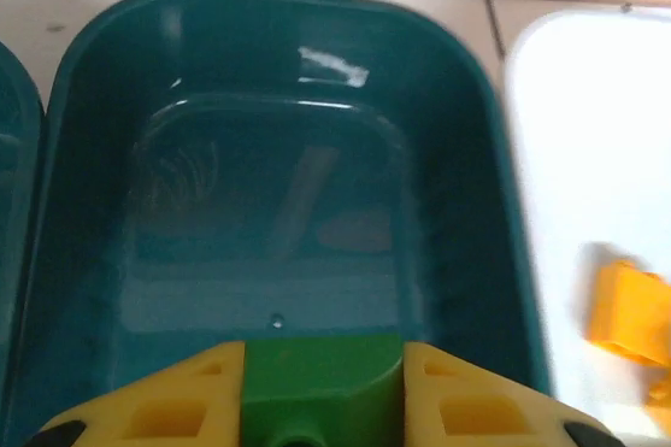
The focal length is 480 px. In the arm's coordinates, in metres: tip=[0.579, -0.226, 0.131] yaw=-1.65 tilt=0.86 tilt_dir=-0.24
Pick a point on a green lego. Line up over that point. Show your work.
Green lego: at (315, 413)
Going straight down, the gripper lands at: (316, 371)
Error right in the image ≈ -0.005 m
Error up in the image ≈ -0.006 m
Image right, in the arm's axes = (cos(yaw), sin(yaw)) = (cos(-1.65), sin(-1.65)) = (-0.079, -0.997)
Image up, in the arm's axes = (-sin(yaw), cos(yaw)) = (0.997, -0.079)
Move = error right × image right + error up × image up = -0.005 × (-0.079, -0.997) + (-0.006) × (0.997, -0.079) = (-0.006, 0.005) m
Goal = tip + move = (0.579, -0.226) + (-0.006, 0.005) = (0.573, -0.221) m
Distance to move = √((-0.006)² + 0.005²) = 0.008 m
Lined up before the move (within 0.02 m)? 0.008 < 0.02, so yes
